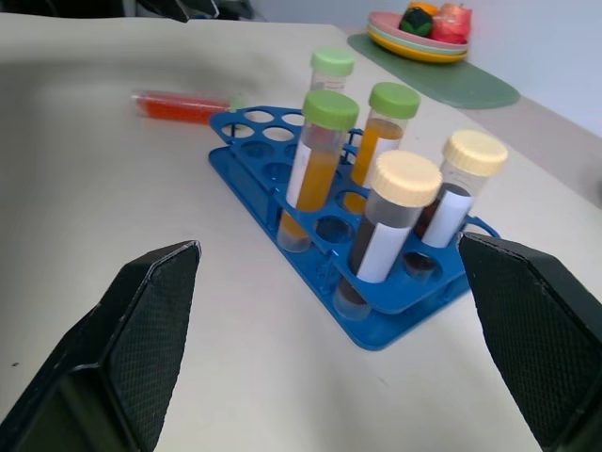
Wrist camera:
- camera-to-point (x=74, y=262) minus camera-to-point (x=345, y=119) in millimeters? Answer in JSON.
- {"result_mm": 34}
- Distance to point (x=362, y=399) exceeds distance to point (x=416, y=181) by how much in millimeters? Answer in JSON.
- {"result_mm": 40}
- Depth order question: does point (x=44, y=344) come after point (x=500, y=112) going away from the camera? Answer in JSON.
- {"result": false}
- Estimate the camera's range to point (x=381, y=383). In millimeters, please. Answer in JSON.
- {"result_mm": 223}
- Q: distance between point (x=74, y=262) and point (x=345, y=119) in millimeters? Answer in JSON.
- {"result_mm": 204}
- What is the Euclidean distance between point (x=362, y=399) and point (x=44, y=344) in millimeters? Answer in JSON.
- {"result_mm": 186}
